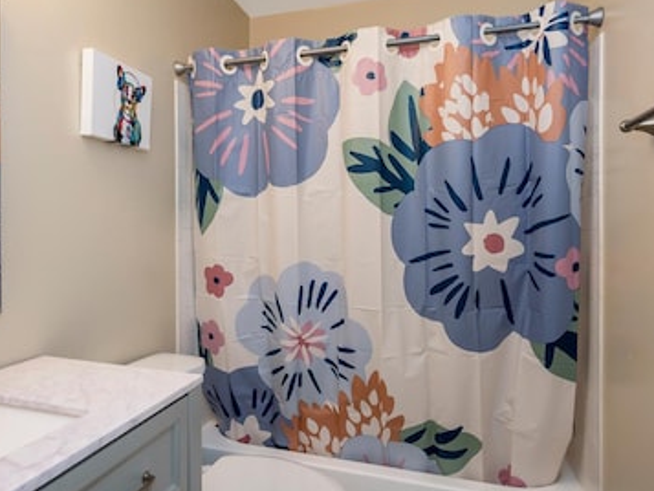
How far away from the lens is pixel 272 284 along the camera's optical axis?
190 centimetres

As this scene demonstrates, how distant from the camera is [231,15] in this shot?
8.08 ft

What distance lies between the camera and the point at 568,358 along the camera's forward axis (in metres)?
1.66

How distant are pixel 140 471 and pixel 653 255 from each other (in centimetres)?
127

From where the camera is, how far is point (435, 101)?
5.84 feet

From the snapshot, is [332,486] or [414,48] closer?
[332,486]

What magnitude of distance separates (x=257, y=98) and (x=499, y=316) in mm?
1195

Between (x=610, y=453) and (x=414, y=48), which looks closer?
(x=610, y=453)

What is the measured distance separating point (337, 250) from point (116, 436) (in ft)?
3.82

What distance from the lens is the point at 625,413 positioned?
4.60 feet

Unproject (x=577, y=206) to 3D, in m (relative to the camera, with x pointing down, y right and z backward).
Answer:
(-0.12, 0.78, -1.66)

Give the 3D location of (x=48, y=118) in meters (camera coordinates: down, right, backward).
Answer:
(-0.35, -0.78, -1.31)

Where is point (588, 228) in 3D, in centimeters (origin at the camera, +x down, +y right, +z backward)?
(-5, 85, -173)

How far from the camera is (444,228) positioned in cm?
176

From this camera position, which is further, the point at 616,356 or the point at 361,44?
the point at 361,44

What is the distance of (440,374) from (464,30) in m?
1.18

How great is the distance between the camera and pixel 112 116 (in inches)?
59.1

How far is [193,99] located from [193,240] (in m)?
0.57

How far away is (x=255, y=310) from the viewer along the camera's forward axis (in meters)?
1.91

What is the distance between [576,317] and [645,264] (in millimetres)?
395

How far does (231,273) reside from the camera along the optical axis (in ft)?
6.34
